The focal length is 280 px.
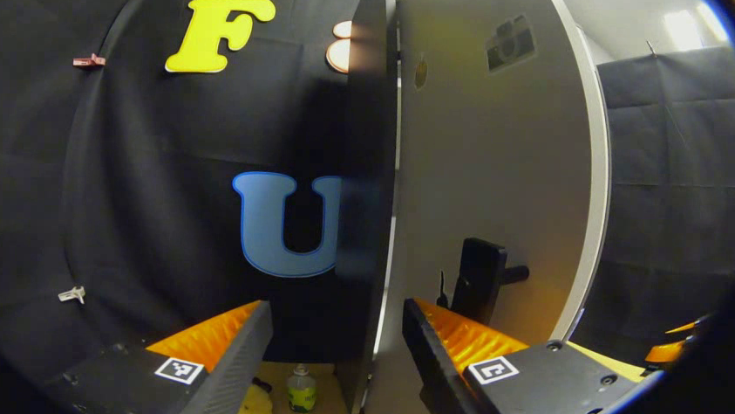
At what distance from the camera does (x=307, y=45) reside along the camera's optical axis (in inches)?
25.34

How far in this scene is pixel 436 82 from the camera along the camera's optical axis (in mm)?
261

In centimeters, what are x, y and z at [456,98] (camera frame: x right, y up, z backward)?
(8.4, 10.9, -22.9)

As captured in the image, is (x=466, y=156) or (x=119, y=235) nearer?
(x=466, y=156)

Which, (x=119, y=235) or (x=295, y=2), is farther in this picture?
(x=295, y=2)

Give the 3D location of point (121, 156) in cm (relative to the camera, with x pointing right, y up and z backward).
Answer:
(-62.4, 12.2, -49.5)

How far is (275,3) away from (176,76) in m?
0.396

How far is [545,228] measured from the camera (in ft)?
0.449

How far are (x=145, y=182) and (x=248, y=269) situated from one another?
373mm

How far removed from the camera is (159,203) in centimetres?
55.5

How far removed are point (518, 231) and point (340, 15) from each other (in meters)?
0.863

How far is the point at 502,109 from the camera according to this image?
0.171 m

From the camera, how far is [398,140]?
14.41 inches

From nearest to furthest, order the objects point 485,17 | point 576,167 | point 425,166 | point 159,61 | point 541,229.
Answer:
point 576,167, point 541,229, point 485,17, point 425,166, point 159,61

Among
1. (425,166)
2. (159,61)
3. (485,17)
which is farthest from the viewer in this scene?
(159,61)

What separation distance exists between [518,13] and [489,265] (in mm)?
185

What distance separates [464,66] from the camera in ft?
0.687

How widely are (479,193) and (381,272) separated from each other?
7.89 inches

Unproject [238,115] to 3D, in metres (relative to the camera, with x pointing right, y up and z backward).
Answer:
(-0.321, 0.253, -0.605)

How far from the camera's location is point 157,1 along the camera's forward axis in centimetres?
43.6

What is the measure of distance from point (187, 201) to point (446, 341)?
0.678 metres

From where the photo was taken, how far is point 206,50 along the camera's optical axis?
54.4 centimetres

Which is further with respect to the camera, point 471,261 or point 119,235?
point 119,235
